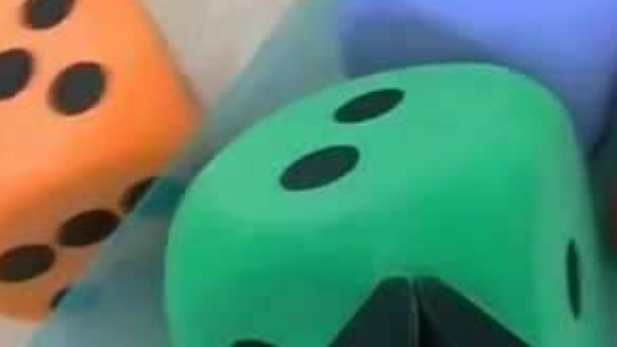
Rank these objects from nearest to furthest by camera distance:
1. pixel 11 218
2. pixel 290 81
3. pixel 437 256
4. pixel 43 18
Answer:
pixel 437 256, pixel 11 218, pixel 43 18, pixel 290 81

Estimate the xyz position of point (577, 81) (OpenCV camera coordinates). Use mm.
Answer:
(59, -20, 150)

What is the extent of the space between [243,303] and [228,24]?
183mm

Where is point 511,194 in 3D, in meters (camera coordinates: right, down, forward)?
(0.033, 0.003, 0.110)

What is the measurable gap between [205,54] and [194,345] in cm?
16.9

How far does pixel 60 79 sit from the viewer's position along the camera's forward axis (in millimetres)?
178

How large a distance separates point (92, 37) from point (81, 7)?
0.039 feet

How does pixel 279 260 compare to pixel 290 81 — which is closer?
pixel 279 260

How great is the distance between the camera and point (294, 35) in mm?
274

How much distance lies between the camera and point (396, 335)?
82mm

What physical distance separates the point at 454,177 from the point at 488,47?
51 mm

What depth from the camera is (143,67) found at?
17.8cm

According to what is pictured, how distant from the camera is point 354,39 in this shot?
174 millimetres

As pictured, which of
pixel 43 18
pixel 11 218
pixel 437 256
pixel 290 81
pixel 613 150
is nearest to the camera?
pixel 437 256

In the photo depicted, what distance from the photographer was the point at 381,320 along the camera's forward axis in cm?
8.6

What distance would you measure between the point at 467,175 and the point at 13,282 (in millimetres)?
128

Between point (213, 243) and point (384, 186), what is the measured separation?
0.105 feet

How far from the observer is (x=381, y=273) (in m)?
0.109

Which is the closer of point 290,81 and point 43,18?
point 43,18

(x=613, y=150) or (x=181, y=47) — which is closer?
(x=613, y=150)

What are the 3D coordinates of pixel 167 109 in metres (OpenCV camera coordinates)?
(-0.035, -0.016, 0.174)

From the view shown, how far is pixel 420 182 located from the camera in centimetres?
11.1

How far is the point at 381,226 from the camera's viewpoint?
0.109 metres
